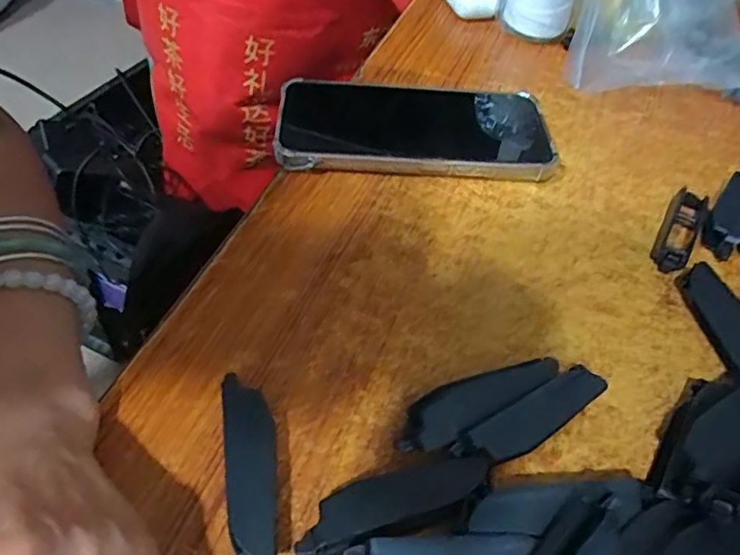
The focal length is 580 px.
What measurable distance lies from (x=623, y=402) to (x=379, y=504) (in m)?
0.124

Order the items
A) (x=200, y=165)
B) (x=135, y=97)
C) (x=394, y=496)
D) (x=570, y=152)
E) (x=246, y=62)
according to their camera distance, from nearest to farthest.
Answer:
(x=394, y=496) → (x=570, y=152) → (x=246, y=62) → (x=200, y=165) → (x=135, y=97)

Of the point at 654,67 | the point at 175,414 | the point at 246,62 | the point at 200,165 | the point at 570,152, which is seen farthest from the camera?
the point at 200,165

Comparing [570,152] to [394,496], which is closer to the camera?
[394,496]

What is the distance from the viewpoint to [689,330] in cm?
28.6

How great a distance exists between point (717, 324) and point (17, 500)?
29.4 cm

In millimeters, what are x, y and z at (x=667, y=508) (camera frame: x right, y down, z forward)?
(107, 83, 205)

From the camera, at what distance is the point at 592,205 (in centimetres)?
34.3

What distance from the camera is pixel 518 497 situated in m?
0.209

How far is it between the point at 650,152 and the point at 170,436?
0.344 metres

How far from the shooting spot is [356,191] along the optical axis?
0.329 m

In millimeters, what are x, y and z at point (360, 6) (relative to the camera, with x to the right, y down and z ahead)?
(-9, -263, 568)

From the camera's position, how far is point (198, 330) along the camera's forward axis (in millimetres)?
266

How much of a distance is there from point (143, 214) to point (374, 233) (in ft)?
1.537

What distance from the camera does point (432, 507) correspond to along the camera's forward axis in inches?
8.08

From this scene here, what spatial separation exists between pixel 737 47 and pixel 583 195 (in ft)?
0.727

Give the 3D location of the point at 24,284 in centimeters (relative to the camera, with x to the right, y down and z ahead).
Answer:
(-14.0, 0.3, 24.5)

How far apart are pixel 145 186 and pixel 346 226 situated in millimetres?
435

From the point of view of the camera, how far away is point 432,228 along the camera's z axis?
319 millimetres

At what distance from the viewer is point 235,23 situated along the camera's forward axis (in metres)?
0.561

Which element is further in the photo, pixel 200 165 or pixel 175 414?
pixel 200 165

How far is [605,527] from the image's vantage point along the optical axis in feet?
0.586

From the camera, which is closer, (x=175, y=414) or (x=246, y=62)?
(x=175, y=414)
